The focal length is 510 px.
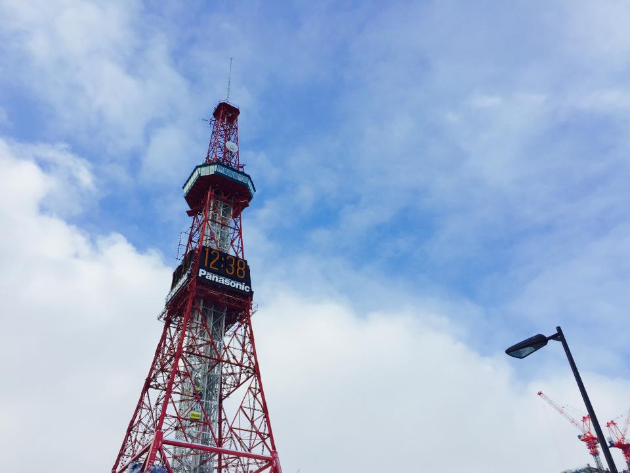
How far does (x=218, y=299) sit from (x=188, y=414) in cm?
1401

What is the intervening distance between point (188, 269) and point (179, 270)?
3.55 m

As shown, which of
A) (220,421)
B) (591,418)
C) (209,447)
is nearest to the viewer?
(591,418)

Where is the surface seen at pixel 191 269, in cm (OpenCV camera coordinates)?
(-1589, 426, 6606)

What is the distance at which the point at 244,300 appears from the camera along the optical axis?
67.1 m

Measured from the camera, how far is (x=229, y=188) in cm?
7894

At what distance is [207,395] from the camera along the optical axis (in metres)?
61.5

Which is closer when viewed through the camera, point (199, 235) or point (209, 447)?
point (209, 447)

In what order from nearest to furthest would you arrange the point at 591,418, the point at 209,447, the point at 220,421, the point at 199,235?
the point at 591,418
the point at 209,447
the point at 220,421
the point at 199,235

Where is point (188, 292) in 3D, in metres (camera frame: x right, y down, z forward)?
(-16.04, 7.01, 65.00)

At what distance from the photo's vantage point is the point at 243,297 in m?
67.1

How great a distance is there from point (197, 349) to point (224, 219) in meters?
22.7

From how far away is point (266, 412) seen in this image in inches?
2379

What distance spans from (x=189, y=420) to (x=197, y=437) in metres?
3.12

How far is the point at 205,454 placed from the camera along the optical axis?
2272 inches

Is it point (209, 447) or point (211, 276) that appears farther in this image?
point (211, 276)

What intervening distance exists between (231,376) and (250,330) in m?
6.30

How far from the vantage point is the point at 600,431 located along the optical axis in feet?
44.0

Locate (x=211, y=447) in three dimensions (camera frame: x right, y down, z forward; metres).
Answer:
(-10.45, 21.26, 52.00)

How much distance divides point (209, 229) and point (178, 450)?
29.7 meters

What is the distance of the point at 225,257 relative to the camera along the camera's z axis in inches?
2712

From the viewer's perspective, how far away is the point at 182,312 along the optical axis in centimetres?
6694

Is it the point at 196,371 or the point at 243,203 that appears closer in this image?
the point at 196,371
